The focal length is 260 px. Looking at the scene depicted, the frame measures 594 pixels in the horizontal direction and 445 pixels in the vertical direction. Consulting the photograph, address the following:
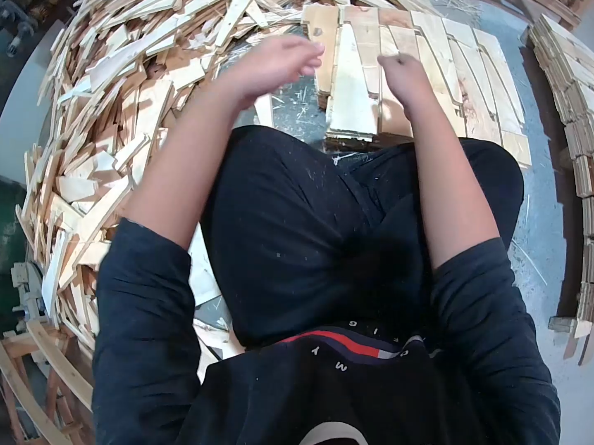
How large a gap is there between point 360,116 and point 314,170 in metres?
0.250

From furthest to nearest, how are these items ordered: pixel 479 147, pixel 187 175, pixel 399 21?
pixel 399 21 > pixel 479 147 > pixel 187 175

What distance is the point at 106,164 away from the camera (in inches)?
19.36

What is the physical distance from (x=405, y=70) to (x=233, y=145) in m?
0.247

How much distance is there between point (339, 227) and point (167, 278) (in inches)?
8.90

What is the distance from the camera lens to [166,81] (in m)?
0.572

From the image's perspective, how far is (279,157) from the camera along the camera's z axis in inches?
11.24

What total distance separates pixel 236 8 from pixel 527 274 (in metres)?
1.176

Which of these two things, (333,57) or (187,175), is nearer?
(187,175)

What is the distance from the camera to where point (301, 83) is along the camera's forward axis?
2.104 ft

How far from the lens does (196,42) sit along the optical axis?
0.624 metres

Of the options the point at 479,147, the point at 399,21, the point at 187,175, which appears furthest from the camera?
the point at 399,21

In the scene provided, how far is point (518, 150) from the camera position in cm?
41.4

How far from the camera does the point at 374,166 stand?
41.4 centimetres

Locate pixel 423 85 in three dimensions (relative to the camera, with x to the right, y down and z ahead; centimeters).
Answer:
(16.3, -17.9, 26.6)

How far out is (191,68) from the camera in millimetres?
597

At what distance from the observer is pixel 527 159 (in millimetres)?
410

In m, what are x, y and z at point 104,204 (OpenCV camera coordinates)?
(-0.399, -0.038, 0.415)

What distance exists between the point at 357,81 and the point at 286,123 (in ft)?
0.733

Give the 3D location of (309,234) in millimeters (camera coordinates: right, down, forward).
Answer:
(15, 15, 303)

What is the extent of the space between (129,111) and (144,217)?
543mm

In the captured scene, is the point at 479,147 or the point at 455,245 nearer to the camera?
the point at 455,245
